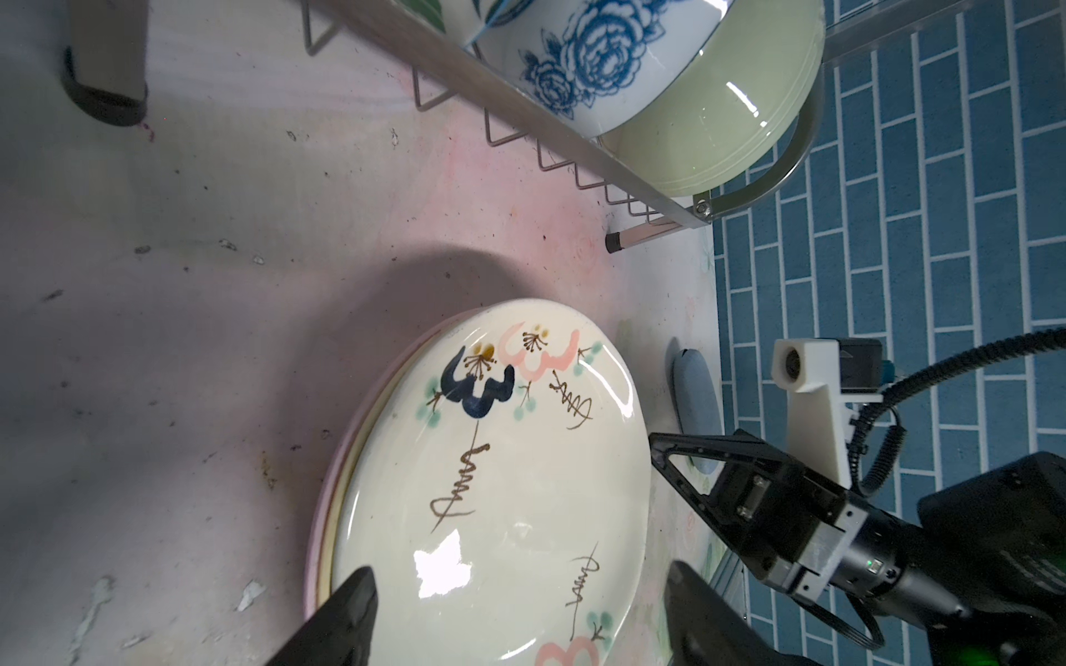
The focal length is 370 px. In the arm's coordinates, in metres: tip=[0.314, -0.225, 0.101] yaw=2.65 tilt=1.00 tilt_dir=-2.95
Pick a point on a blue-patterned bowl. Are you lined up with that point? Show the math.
Blue-patterned bowl: pixel (594, 56)
Spot straight below the gripper: (376, 527)
Error right in the picture ≈ 0.020 m
Error up in the picture ≈ 0.139 m
Picture right, in the arm's axes = (cos(yaw), sin(yaw)) = (cos(2.65), sin(2.65)) = (-0.882, 0.472)
Picture up, in the arm's axes = (-sin(yaw), cos(yaw)) = (-0.472, -0.882)
Move = error right · picture right + error up · picture up = 0.020 · (-0.882, 0.472) + 0.139 · (-0.472, -0.882) = (-0.083, -0.113) m
New position = tip + move = (0.314, -0.225) + (-0.083, -0.113) = (0.231, -0.338) m
Distance to move = √((-0.083)² + (-0.113)²) = 0.140 m
Lined up (within 0.02 m)? 0.140 ≥ 0.02, so no
